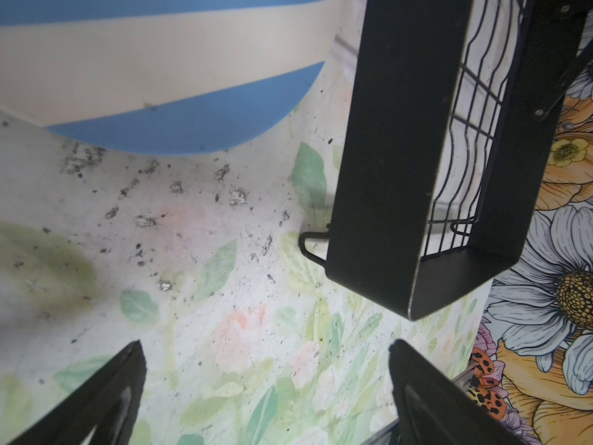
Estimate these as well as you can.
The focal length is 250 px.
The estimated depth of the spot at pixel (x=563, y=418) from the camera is 574 mm.
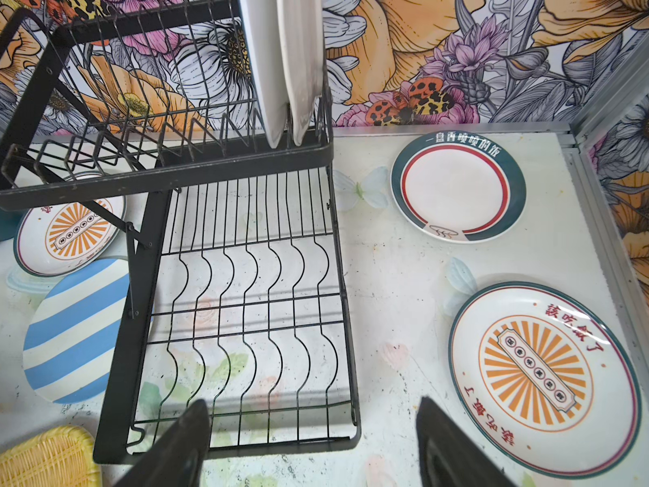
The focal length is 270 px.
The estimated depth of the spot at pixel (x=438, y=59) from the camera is 447 mm.
